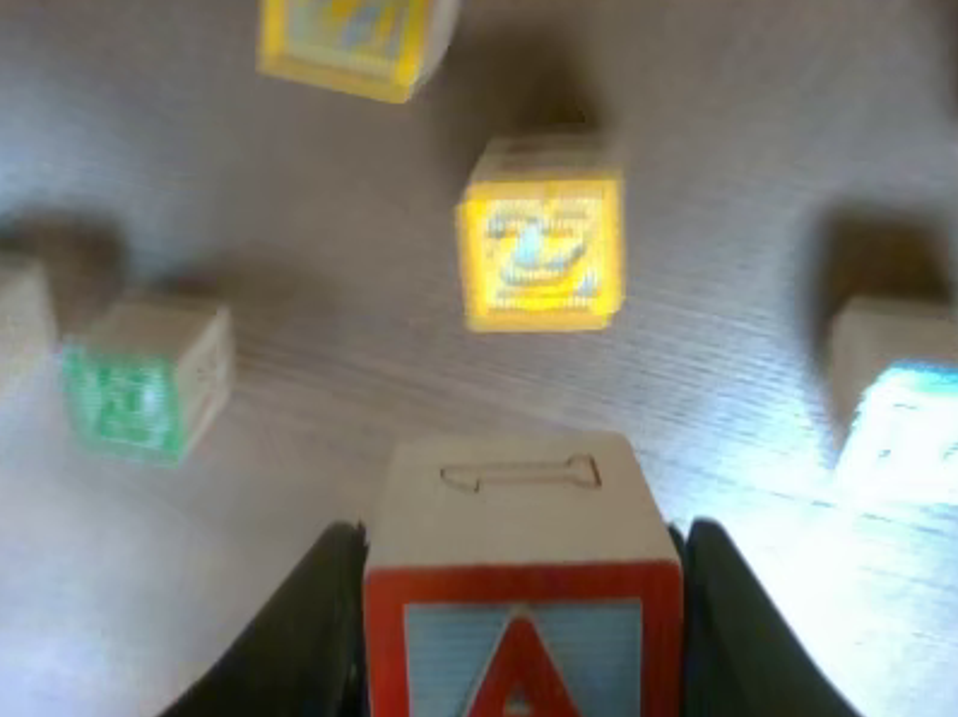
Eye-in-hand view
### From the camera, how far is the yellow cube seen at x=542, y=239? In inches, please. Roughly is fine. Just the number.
6

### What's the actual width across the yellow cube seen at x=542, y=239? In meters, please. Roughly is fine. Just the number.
0.03

